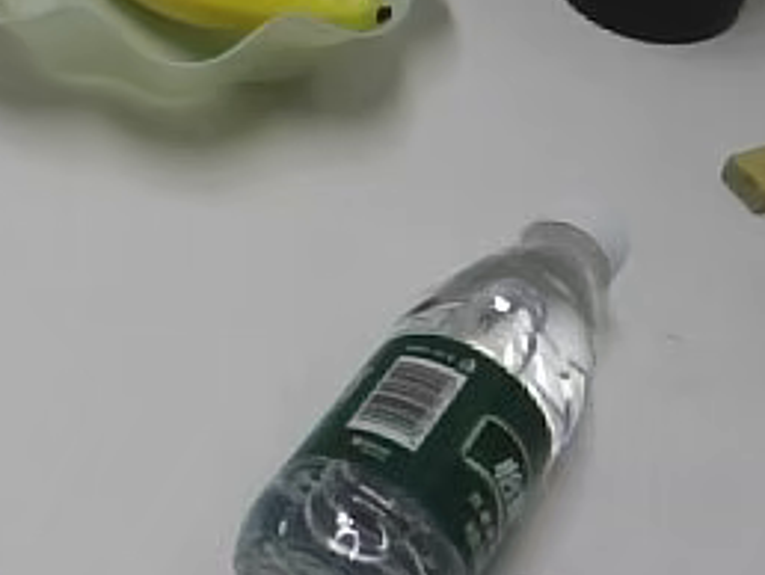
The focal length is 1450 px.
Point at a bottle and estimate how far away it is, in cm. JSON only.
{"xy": [366, 546], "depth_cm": 35.6}
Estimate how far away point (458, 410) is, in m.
0.382
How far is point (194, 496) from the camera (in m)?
0.421
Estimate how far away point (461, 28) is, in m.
0.583
